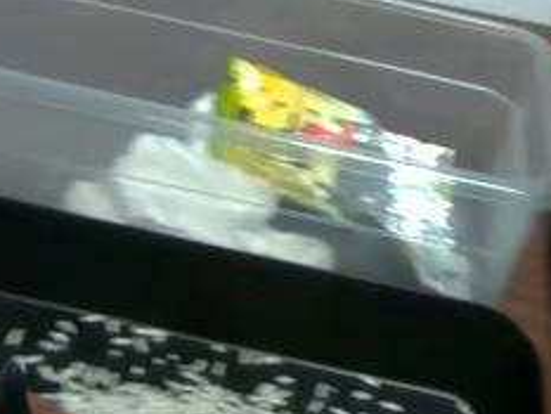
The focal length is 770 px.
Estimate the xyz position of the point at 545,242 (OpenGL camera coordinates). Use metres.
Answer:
(0.136, -0.018, -0.375)

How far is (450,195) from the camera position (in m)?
0.27

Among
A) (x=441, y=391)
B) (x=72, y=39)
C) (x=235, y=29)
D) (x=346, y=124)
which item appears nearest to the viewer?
(x=441, y=391)

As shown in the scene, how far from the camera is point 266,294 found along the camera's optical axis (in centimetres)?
29.2

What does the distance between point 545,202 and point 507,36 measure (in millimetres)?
109

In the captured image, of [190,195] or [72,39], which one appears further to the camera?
[72,39]

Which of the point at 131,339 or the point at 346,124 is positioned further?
the point at 346,124

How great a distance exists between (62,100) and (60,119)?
19 millimetres

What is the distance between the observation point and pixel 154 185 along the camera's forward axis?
299mm

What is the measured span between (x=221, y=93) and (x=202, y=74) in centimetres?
6.6

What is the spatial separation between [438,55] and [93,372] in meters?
0.20

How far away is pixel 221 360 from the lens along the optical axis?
30.0cm

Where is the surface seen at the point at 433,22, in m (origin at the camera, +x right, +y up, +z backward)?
(0.074, 0.086, -0.346)

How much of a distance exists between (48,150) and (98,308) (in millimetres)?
63

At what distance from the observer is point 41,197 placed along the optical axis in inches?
12.71

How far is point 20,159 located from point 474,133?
0.20 metres

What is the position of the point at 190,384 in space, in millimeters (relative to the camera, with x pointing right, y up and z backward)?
(-29, -62, -290)

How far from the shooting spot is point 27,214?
0.971 ft

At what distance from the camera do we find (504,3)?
0.58m

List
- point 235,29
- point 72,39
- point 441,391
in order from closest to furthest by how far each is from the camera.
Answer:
point 441,391
point 235,29
point 72,39

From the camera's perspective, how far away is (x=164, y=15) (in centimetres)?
38.7

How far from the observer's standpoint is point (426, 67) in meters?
0.36
